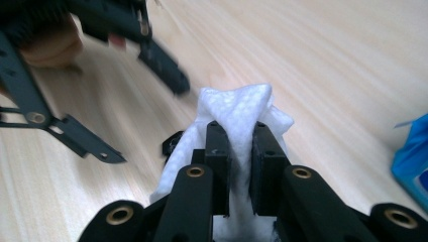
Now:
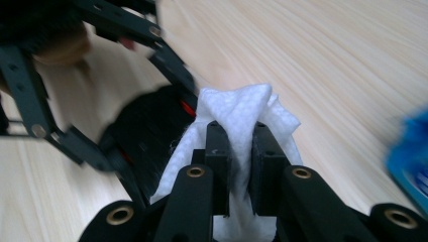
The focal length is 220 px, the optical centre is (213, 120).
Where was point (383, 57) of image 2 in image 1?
[380, 57]
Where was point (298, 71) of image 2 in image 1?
[294, 74]
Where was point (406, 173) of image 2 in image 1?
[412, 178]
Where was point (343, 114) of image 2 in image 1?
[343, 117]
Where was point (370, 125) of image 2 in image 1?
[372, 127]
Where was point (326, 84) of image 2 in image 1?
[324, 86]
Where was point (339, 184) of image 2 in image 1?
[342, 190]
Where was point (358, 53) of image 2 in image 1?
[355, 54]
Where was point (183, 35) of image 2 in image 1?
[175, 43]
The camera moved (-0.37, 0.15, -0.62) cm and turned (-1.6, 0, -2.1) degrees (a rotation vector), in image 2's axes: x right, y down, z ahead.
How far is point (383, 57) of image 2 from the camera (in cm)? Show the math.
In image 1: (380, 57)
Lens distortion: small
Corrected for the turn = (380, 57) rotated by (1.6, 0, 2.1) degrees = (384, 57)
Disparity in x = 384 - 383 = 1 px, too small to triangulate
Depth by eye ≈ 21.2 cm
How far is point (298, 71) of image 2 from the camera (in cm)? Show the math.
In image 1: (294, 74)
Lens distortion: small
Corrected for the turn = (294, 74) rotated by (1.6, 0, 2.1) degrees = (296, 71)
Disparity in x = 296 - 298 = -2 px, too small to triangulate
Depth by eye ≈ 20.3 cm
